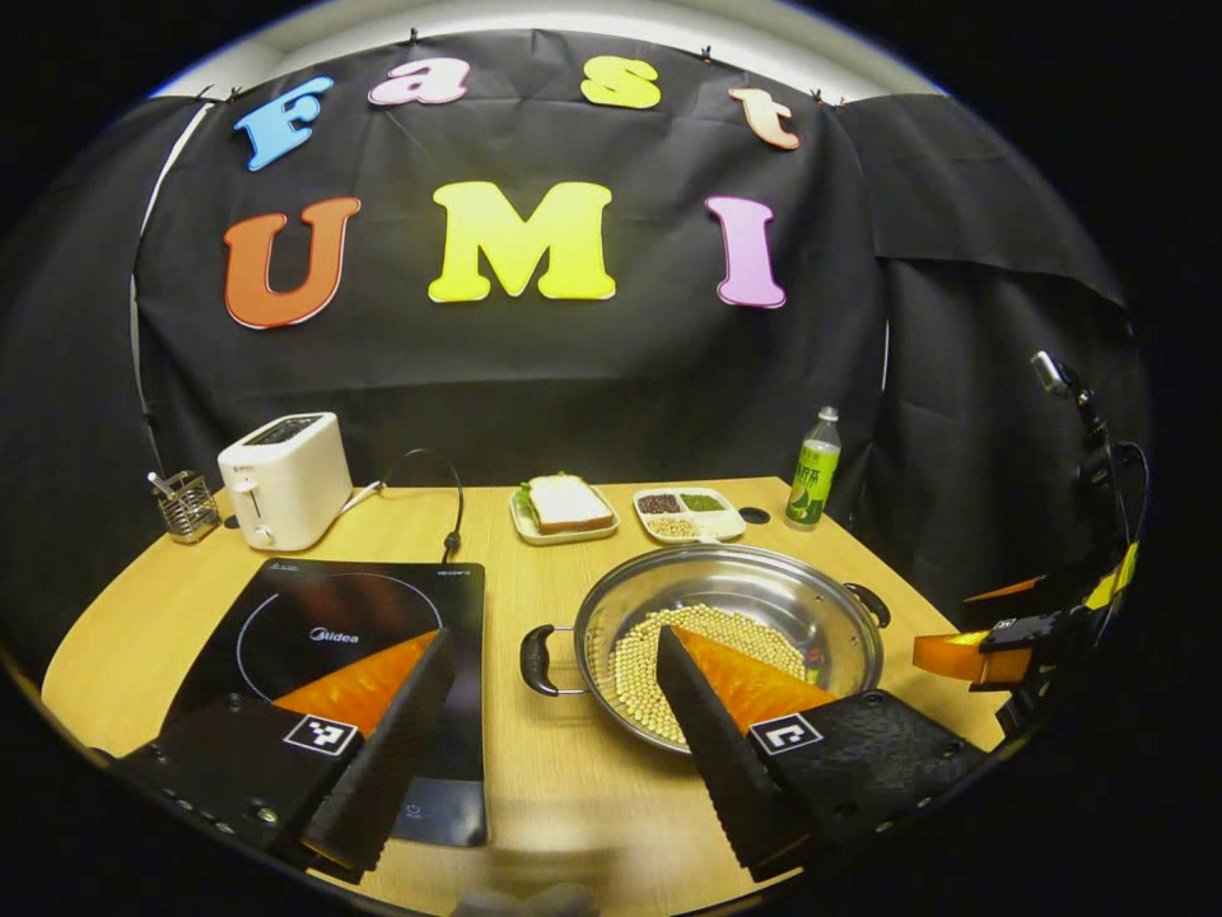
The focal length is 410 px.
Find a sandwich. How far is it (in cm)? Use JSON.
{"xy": [565, 506], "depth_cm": 56.1}
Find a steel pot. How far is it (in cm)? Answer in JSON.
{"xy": [772, 589], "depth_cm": 35.1}
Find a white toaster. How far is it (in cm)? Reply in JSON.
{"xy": [285, 478], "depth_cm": 42.6}
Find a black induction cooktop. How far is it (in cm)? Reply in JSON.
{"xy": [332, 624], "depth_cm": 28.7}
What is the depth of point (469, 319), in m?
0.684
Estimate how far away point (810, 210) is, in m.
0.634
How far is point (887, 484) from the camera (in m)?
0.758
